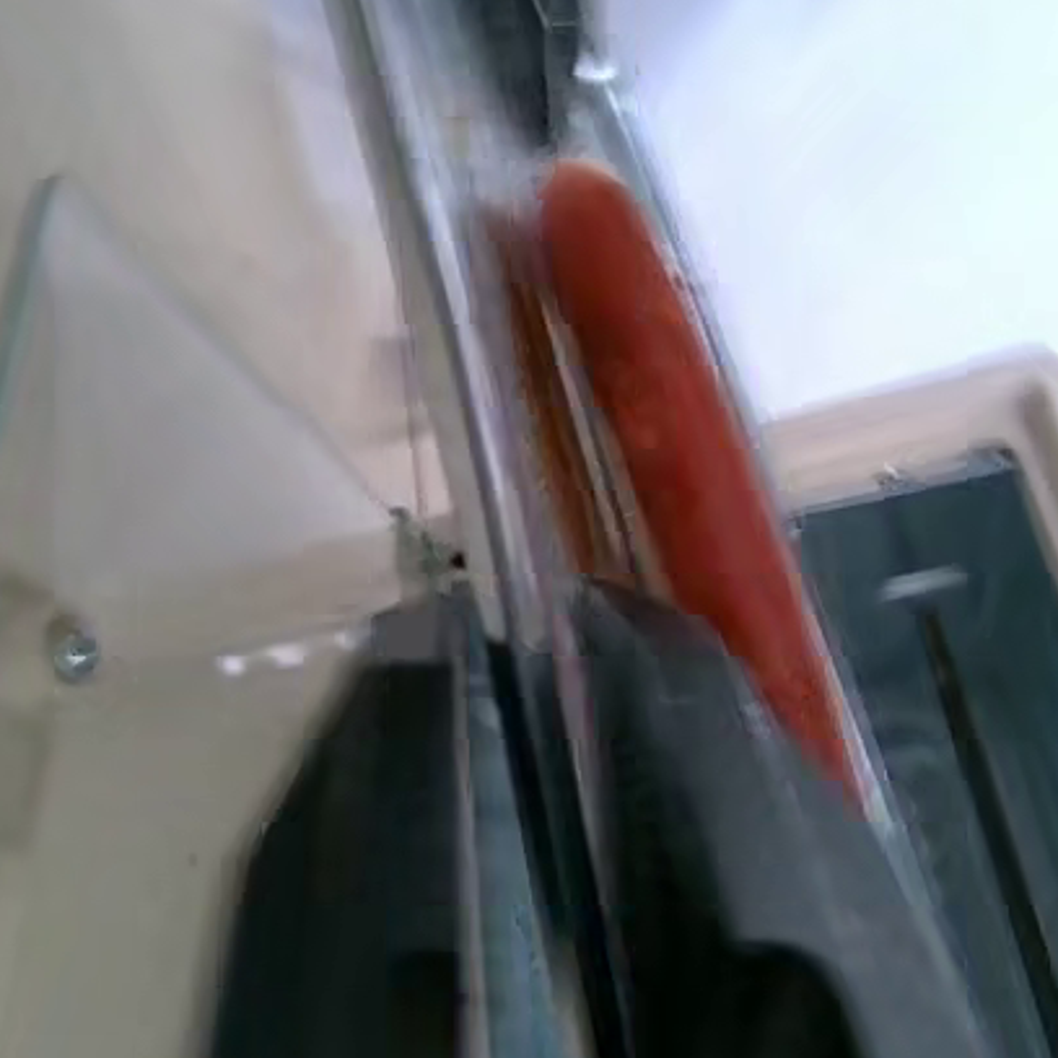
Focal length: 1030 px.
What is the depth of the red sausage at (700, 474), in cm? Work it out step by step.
Real size ~ 1.4 cm
Edges: (640, 499), (753, 454)
Apparent size = sqrt((753 - 640)**2 + (499 - 454)**2) = 122 px
Depth = focal length * real size / apparent size = 1030 * 1.4 / 122 = 11.8 cm
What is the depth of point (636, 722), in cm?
6.9
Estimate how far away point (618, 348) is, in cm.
11.2
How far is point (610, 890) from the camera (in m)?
0.066
